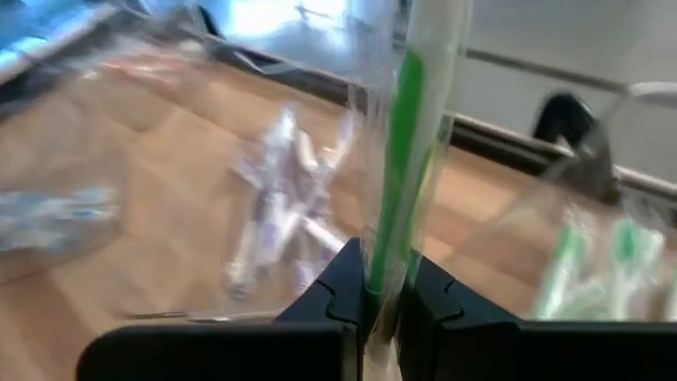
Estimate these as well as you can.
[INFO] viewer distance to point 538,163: 29.2 cm
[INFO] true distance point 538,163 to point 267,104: 30.1 cm
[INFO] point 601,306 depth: 20.2 cm
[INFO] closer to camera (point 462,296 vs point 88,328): Point 462,296
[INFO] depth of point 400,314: 7.8 cm
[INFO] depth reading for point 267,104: 41.7 cm
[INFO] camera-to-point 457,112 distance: 34.4 cm
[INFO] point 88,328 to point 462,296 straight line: 33.8 cm
